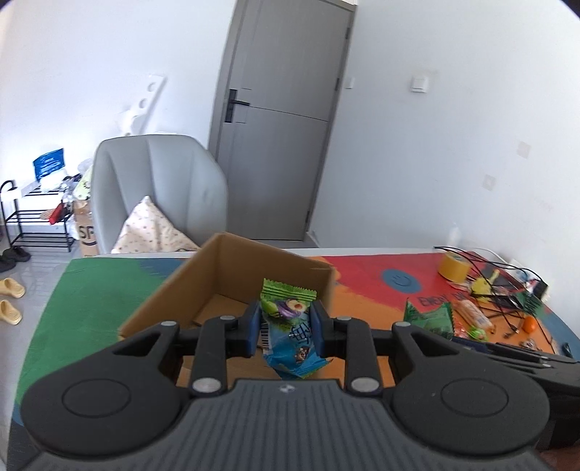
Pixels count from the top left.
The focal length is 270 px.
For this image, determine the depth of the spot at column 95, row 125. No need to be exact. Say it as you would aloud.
fifty-two inches
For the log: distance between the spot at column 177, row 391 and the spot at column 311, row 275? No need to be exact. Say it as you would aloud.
eleven inches
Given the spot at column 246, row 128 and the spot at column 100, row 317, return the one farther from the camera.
the spot at column 246, row 128
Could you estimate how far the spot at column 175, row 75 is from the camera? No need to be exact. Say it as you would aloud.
fifty-four inches
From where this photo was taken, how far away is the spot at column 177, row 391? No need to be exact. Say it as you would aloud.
two inches
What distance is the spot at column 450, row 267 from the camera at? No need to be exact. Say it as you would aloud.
twenty-two inches
